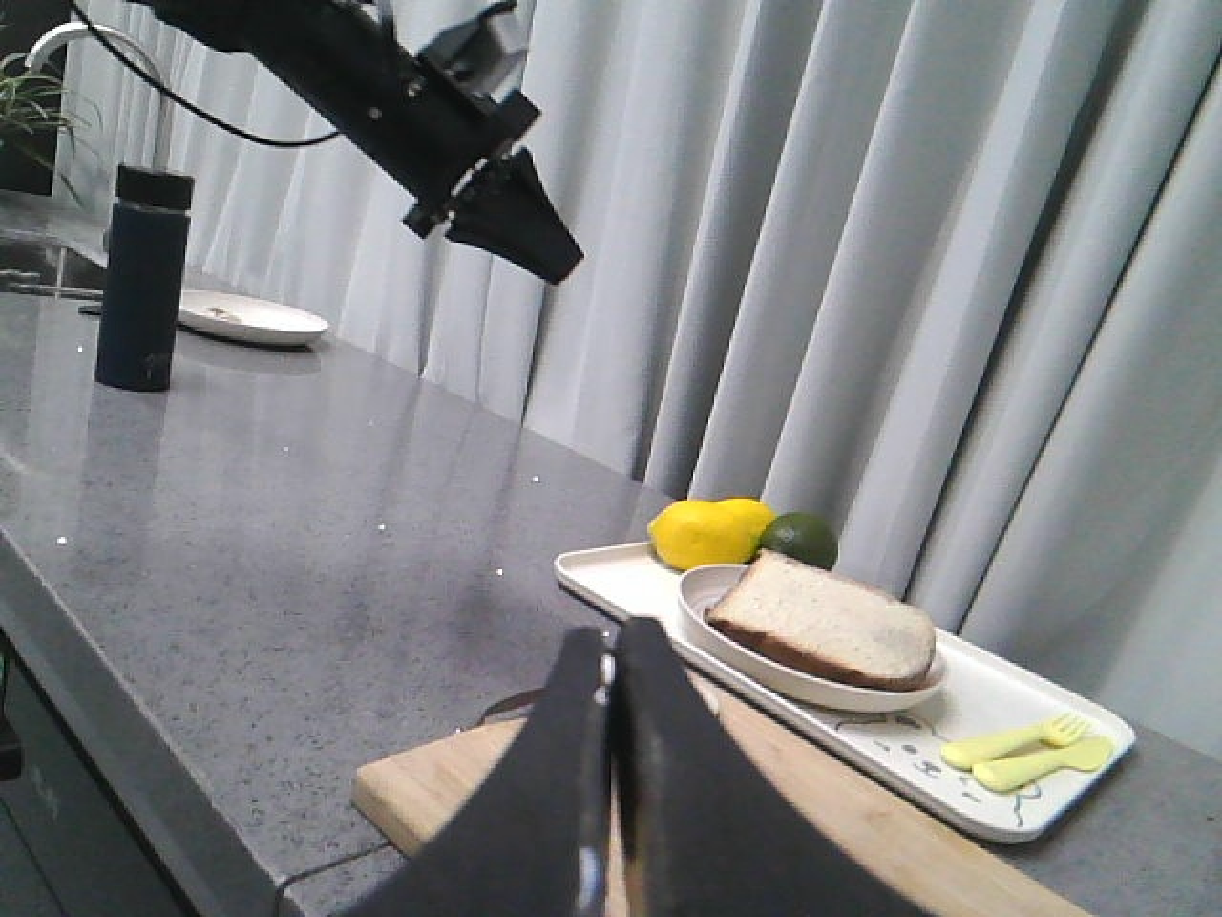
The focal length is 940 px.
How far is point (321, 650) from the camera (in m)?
0.540
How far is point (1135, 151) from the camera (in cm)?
73.6
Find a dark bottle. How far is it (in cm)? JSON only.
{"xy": [144, 277], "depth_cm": 91.7}
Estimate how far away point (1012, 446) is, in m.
0.796
